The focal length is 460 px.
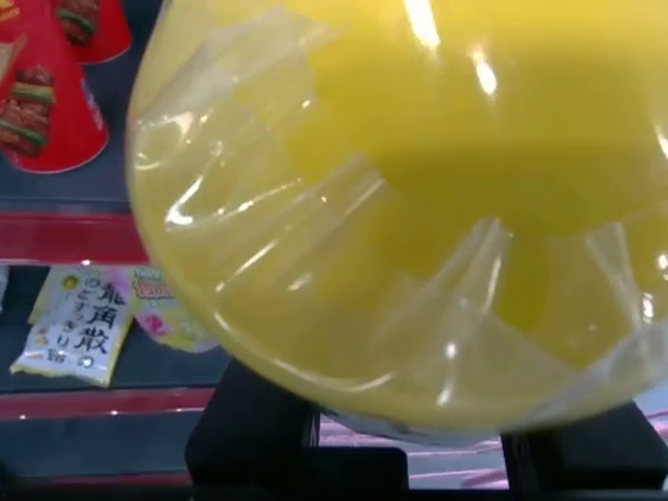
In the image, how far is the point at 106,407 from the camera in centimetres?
67.6

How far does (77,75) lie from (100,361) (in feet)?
1.589

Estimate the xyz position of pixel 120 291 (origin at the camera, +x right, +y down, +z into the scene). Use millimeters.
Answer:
(-276, 54, 616)

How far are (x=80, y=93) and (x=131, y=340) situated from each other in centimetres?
47.9

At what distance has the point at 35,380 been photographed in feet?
2.179

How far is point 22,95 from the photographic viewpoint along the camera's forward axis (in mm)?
273

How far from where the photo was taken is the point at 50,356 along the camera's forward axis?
66.1 centimetres

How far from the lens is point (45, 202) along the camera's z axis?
12.31 inches

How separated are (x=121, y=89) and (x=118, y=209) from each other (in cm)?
12.6

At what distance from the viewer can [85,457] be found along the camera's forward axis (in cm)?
98.2

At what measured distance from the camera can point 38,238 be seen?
12.54 inches

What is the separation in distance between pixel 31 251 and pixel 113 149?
88 mm

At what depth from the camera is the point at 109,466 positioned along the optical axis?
3.190 feet

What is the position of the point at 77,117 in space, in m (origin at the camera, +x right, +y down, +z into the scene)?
(-0.164, -0.085, 0.307)

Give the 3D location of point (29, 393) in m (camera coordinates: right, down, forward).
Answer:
(-0.415, 0.196, 0.659)

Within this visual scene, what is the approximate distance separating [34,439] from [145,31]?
0.932 metres

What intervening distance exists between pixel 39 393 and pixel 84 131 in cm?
50.0

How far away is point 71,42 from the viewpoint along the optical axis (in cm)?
38.0
